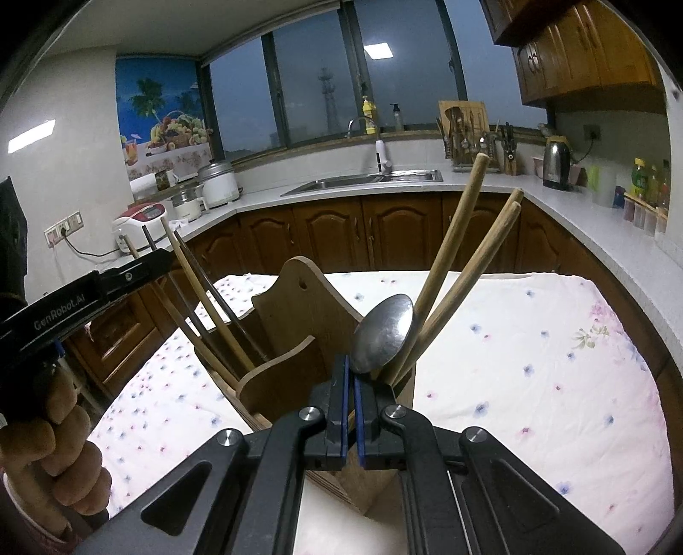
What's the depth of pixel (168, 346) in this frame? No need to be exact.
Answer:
16 in
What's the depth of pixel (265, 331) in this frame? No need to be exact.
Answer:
9 in
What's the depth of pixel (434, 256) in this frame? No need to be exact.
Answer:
46 in
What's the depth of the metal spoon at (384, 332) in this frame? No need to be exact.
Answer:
4 in
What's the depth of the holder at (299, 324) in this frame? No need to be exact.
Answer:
7 in
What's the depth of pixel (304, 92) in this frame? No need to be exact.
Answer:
59 in
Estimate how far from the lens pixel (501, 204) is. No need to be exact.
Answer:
37 in
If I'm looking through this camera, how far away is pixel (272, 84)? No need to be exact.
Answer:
59 in
